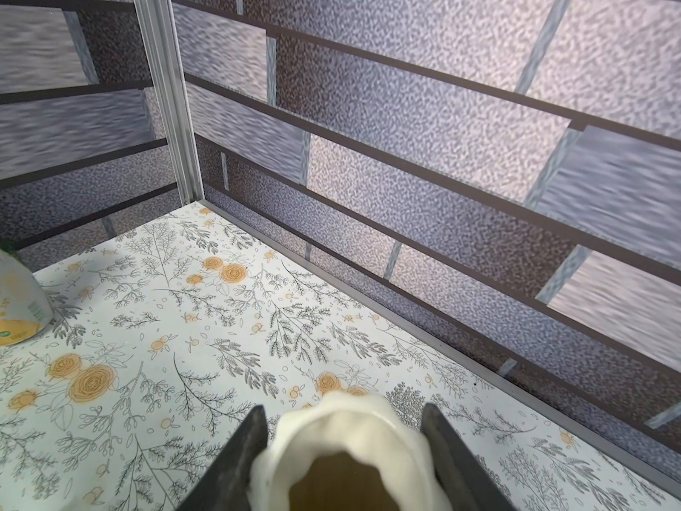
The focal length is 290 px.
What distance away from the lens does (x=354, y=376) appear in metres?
0.36

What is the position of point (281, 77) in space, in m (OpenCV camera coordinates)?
(-0.080, -0.223, 0.387)

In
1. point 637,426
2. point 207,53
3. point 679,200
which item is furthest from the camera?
point 207,53

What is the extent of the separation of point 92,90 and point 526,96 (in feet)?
1.83

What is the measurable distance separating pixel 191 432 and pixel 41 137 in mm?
418

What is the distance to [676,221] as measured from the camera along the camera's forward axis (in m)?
0.25

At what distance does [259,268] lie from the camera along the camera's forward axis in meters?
0.47

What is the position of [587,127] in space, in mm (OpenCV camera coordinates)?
(218, -105, 252)

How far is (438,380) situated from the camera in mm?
371

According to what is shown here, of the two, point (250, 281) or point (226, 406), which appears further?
point (250, 281)

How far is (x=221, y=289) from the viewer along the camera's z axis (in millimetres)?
424

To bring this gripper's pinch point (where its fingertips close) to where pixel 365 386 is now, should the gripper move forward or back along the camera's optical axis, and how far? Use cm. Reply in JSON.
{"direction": "forward", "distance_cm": 25.6}

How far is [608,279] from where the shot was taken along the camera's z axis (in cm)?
29.3

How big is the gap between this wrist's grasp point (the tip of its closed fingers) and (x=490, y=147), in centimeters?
29.9

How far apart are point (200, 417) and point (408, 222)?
1.063ft

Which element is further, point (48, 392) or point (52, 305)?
point (52, 305)

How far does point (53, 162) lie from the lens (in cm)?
41.2

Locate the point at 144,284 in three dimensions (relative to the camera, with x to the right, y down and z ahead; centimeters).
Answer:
(-28.2, 3.9, 41.0)

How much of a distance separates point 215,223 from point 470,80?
0.45 meters

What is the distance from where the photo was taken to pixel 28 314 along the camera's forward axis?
311 millimetres

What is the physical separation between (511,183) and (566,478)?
0.30 meters

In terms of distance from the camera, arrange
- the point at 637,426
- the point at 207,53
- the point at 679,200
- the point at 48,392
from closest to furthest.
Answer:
the point at 679,200
the point at 48,392
the point at 637,426
the point at 207,53

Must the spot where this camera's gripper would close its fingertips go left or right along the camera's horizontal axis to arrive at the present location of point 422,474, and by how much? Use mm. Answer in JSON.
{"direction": "right", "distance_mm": 21}

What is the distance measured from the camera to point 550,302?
1.095ft

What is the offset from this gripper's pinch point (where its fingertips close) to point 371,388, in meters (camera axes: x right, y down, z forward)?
(0.037, 0.101, 0.254)

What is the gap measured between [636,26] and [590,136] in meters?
0.07

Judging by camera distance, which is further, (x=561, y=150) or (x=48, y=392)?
(x=48, y=392)
